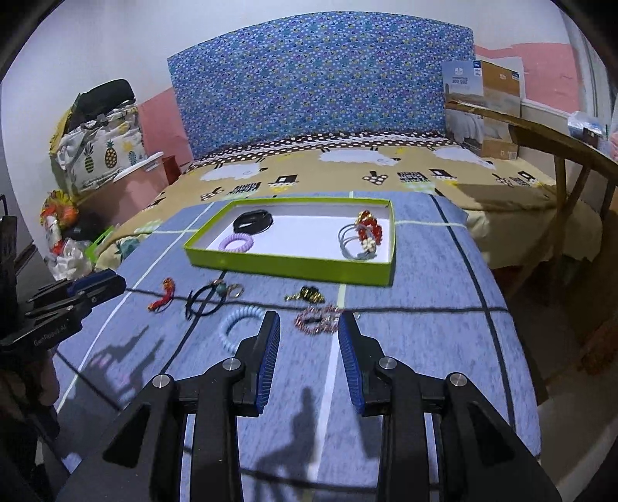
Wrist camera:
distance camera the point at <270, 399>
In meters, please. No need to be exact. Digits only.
0.16
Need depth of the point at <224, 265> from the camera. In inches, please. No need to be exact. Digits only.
12
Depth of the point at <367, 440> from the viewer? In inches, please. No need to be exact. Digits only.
5
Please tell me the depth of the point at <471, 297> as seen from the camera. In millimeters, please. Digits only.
206
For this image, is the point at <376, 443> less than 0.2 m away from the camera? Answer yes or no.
yes
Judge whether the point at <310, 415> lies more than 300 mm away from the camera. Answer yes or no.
no
